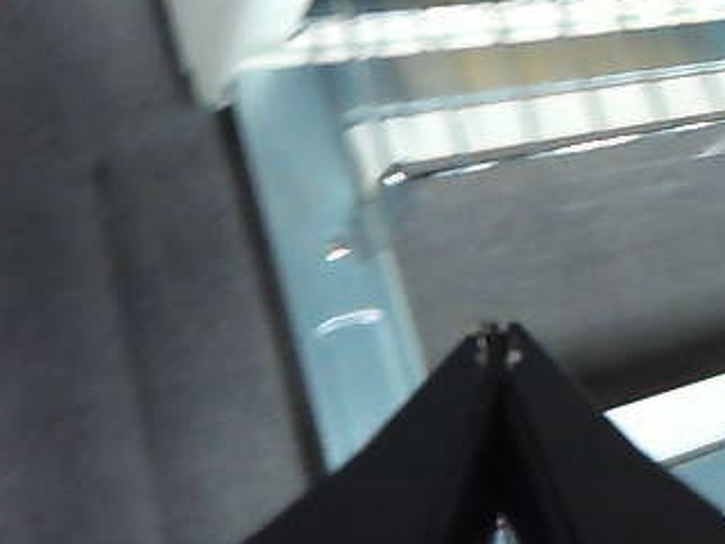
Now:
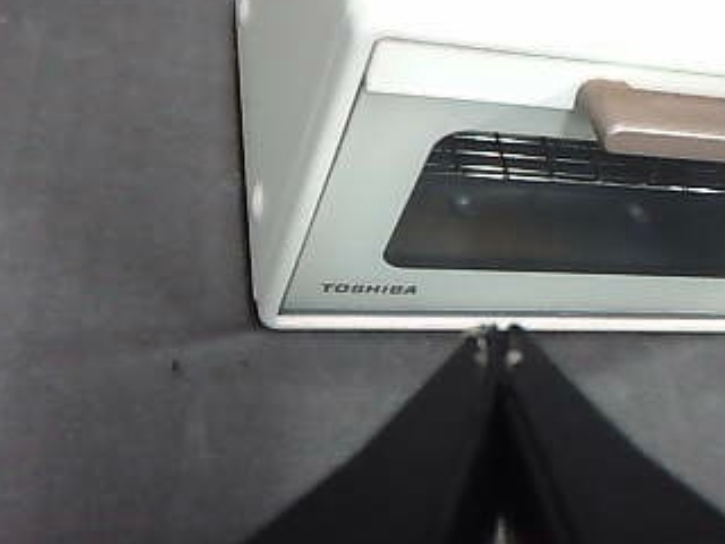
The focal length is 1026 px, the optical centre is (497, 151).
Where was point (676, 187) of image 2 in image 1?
out of view
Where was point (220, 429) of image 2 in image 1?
[177, 243]
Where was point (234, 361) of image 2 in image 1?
[174, 146]
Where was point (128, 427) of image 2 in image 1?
[51, 262]
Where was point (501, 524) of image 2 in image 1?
on the gripper
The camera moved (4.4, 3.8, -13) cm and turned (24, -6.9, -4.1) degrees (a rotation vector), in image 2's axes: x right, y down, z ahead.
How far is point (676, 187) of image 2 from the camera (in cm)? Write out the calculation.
Same point in image 1: out of view, so can't triangulate
Depth by eye ≈ 55.7 cm
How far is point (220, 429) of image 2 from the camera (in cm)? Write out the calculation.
Same point in image 1: (177, 243)
Lens distortion: small
Corrected for the turn = (177, 243) rotated by (-24, 6.9, 4.1) degrees = (254, 688)
Disparity in y = 688 - 429 = 259 px
Pixels from centre = 688 - 151 = 537 px
Depth = (focal length × move down - pixels from centre × move ahead) / disparity = (1026 × 3.8 - 537 × (-13)) / 259 = (3898.8 - (-6981)) / 259 = 10879.8 / 259 = 42.0 cm
